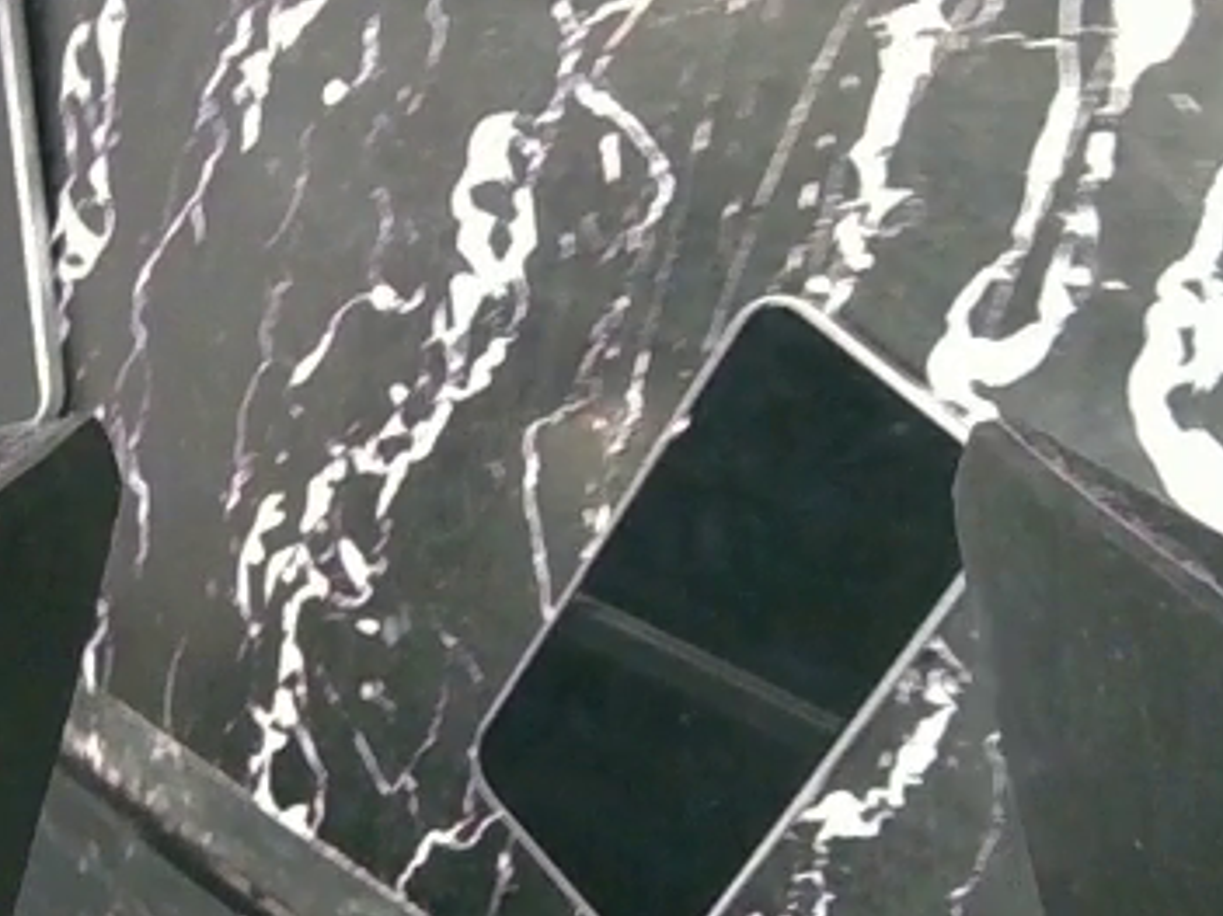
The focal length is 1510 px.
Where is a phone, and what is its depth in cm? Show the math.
Position in the image: (768, 579)
Endpoints: (597, 550), (858, 724)
Apparent span = √((858 − 597)² + (724 − 550)²) = 314 px
Real span ≈ 6.9 cm
Distance = focal length × real span ÷ apparent span = 1510 × 6.9 ÷ 314 = 33.2 cm
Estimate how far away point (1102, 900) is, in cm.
11.2
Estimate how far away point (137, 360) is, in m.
0.452
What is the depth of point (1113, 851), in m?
0.110
